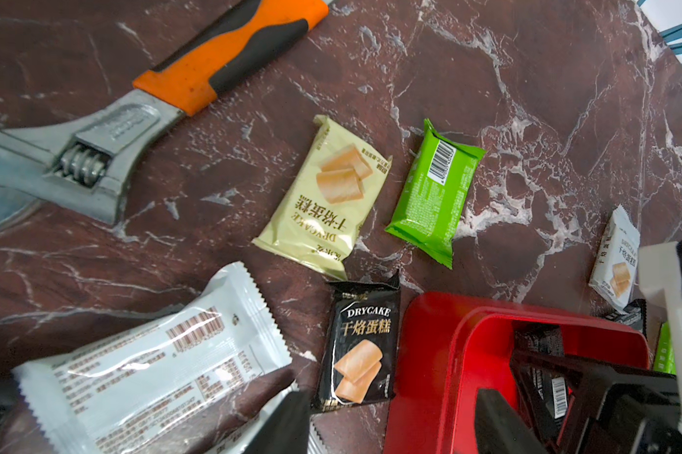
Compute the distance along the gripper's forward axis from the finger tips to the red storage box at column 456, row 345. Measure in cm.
6.2 cm

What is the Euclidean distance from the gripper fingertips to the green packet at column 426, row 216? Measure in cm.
12.8 cm

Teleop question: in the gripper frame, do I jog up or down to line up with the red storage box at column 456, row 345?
down

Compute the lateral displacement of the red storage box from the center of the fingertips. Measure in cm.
right 3.4 cm

